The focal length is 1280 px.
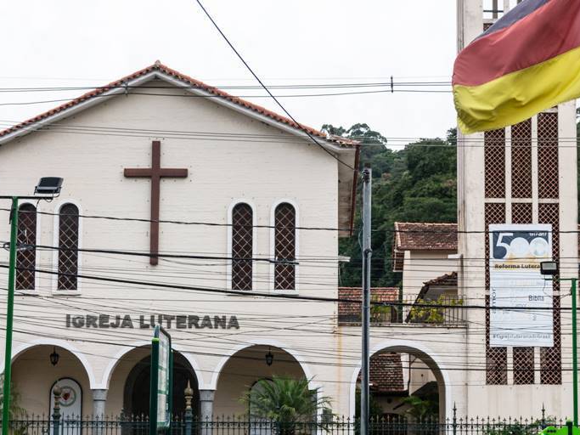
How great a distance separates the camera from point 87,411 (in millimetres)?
37917

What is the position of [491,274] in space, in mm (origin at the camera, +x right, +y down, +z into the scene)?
(5739, 1635, 36586)

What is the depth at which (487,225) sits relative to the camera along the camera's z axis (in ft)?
121

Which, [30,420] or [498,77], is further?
[30,420]

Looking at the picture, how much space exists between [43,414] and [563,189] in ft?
53.7

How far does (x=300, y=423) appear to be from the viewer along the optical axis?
106ft

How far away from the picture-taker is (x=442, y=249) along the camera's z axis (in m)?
50.0

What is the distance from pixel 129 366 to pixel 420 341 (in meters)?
8.69

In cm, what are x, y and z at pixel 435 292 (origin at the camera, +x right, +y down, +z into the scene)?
(496, 257, 4384)

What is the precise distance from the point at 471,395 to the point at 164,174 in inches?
425

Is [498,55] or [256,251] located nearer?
[498,55]

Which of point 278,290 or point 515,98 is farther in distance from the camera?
point 278,290

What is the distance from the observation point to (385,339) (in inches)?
1439

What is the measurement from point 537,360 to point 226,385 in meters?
9.16

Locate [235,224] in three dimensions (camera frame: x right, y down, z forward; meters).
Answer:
(-1.57, 0.21, 37.23)

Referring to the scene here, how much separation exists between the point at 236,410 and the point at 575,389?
11426 millimetres

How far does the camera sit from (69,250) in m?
37.0

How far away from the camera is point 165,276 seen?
3693cm

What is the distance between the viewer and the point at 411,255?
1998 inches

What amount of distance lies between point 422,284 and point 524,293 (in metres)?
15.9

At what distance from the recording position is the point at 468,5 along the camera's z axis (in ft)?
122
